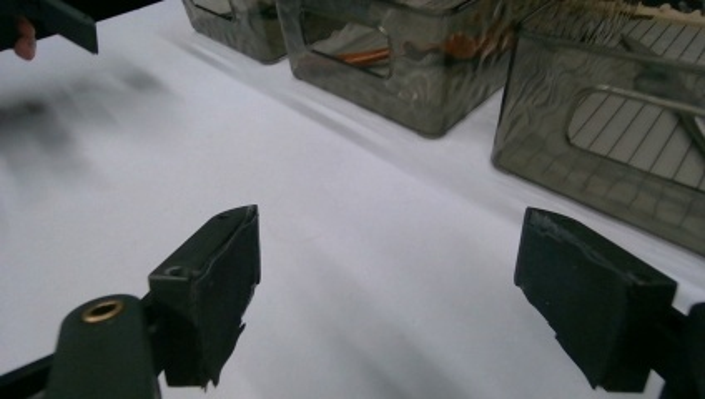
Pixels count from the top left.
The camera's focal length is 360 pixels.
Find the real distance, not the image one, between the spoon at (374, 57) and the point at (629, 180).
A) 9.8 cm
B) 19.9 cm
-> B) 19.9 cm
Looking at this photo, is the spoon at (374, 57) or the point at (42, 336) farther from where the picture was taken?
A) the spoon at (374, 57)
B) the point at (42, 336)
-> A) the spoon at (374, 57)
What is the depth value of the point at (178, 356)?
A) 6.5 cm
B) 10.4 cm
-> A) 6.5 cm
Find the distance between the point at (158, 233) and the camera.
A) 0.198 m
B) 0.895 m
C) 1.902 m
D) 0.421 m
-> A) 0.198 m
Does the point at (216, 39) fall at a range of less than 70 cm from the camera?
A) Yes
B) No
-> A) Yes
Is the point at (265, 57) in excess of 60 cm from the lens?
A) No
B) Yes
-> A) No
